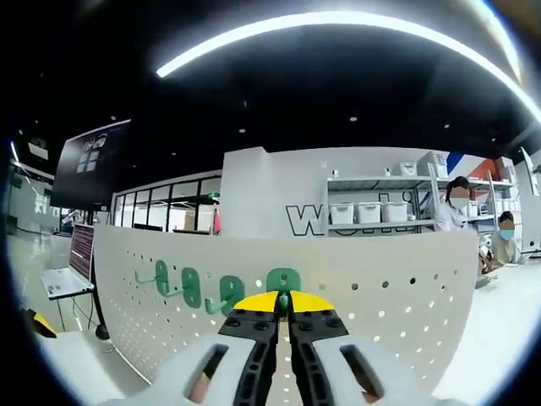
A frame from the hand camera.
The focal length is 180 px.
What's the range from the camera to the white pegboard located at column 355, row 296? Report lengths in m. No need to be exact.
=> 0.12 meters, roughly.
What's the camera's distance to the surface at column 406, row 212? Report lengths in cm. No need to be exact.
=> Its depth is about 179 centimeters.
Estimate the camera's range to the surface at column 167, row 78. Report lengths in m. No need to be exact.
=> The depth is 1.21 meters.
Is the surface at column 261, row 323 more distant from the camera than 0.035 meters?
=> yes
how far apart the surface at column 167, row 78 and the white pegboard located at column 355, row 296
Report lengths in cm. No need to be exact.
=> Roughly 215 centimeters in a straight line.
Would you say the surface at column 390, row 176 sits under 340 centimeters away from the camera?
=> yes
